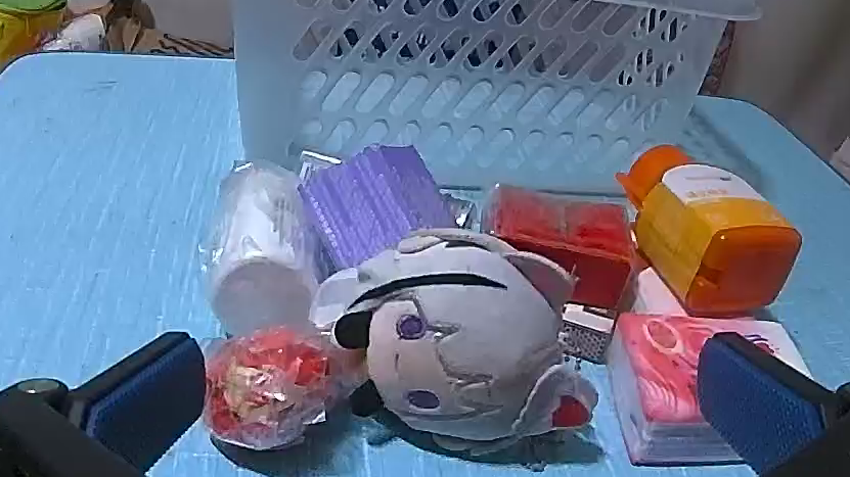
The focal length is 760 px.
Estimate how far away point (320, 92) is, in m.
0.36
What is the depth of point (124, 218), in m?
0.33
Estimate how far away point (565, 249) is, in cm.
28.3
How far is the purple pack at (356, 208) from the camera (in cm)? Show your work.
Physical span ≈ 4.9 cm
Endpoints: (310, 222), (437, 185)
Span in the image = √((437 - 310)² + (222 - 185)²) = 132 px
Depth = focal length · physical span / span in the image = 760 · 4.9 / 132 = 28.2 cm
